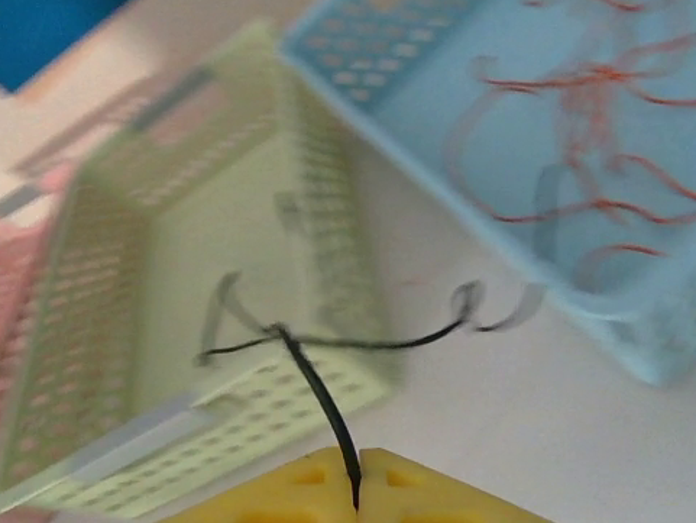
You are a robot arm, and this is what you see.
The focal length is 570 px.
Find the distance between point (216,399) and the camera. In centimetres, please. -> 23.0
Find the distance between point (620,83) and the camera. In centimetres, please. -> 29.1
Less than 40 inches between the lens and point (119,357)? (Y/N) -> Y
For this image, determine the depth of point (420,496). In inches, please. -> 2.9
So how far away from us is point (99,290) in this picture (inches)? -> 16.2
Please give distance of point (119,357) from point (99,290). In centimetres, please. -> 5.4
